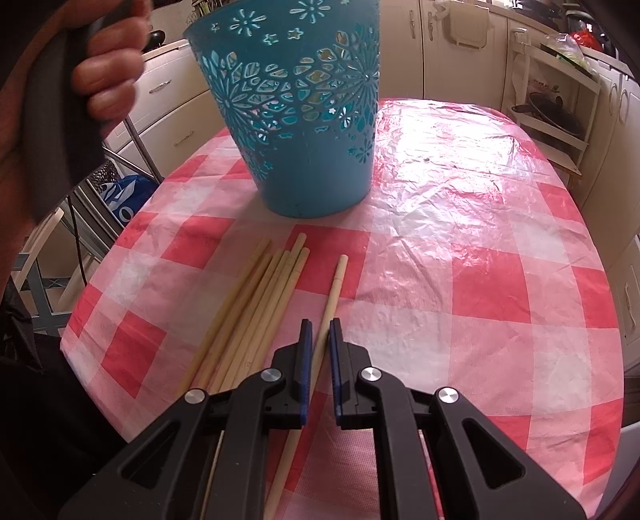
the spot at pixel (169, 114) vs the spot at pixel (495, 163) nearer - the spot at pixel (495, 163)
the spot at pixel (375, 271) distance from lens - 15.0 centimeters
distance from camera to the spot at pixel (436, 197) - 18.2 centimeters
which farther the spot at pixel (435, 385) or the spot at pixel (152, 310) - the spot at pixel (152, 310)
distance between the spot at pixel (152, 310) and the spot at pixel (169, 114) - 124.2 centimeters
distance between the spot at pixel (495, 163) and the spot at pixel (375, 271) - 20.0 centimeters
